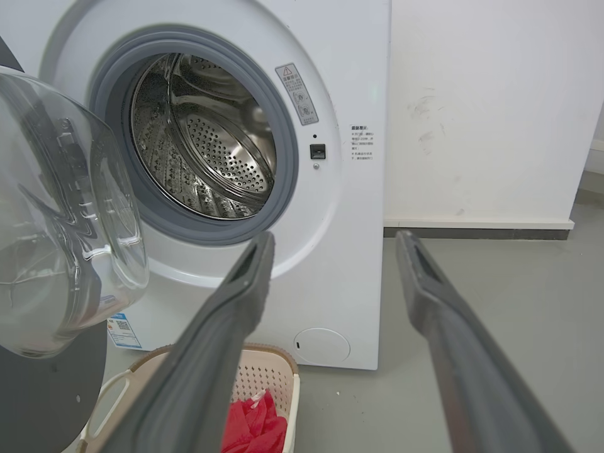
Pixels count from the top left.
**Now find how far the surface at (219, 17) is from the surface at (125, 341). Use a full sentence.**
The surface at (125, 341) and the surface at (219, 17) sit about 69.5 cm from each other.

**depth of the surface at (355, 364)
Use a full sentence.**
The z-distance from the camera to the surface at (355, 364) is 62.8 cm.

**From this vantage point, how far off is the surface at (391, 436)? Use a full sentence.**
The distance between the lens and the surface at (391, 436) is 53.9 cm.

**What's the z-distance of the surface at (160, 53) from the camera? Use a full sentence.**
The z-distance from the camera to the surface at (160, 53) is 43.5 cm.

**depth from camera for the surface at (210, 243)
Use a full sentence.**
The camera sees the surface at (210, 243) at a depth of 57.1 cm.

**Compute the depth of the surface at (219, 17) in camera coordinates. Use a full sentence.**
The surface at (219, 17) appears at a camera distance of 39.6 cm.

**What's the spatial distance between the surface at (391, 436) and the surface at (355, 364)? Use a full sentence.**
Going straight from the surface at (391, 436) to the surface at (355, 364) covers 13.9 cm.

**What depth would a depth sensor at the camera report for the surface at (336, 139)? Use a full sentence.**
From the viewpoint of this photo, the surface at (336, 139) is 43.2 cm away.

